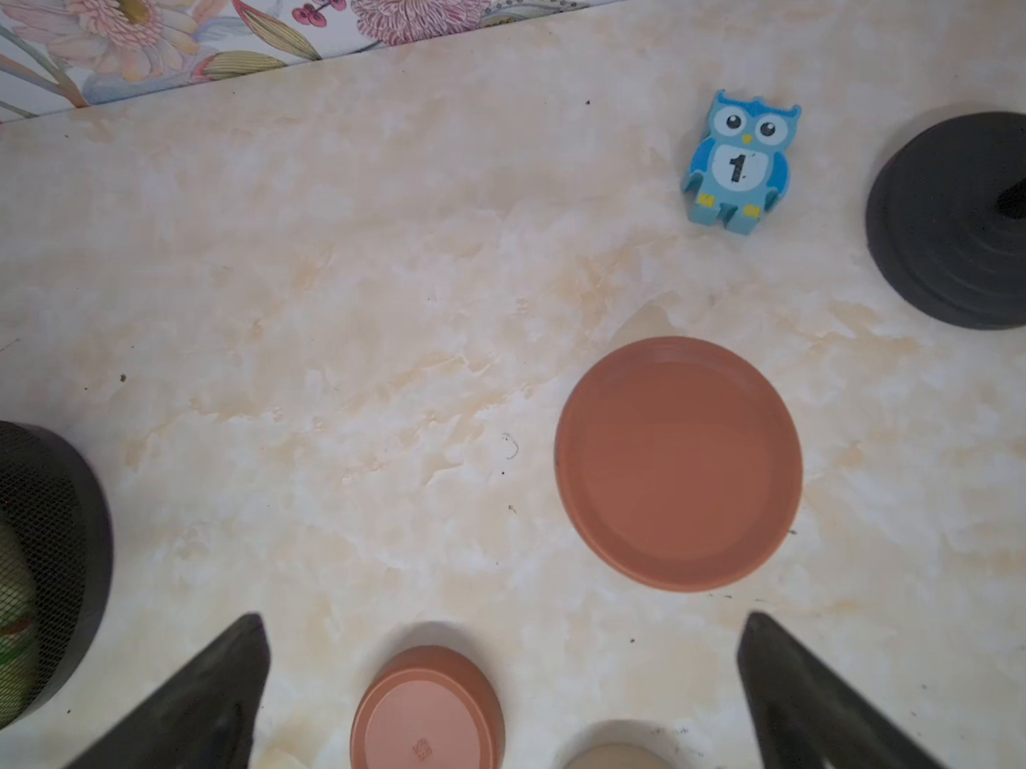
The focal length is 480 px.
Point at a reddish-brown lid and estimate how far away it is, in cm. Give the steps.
Position in the image: (676, 438)
Opposite edges: (556, 464), (801, 464)
Size in pixels = 801 - 556 = 245 px
Actual size ~ 8.2 cm
Distance = focal length * actual size / size in pixels = 480 * 8.2 / 245 = 16.1 cm
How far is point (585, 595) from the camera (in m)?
0.27
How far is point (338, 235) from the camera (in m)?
0.32
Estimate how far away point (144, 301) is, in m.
0.34
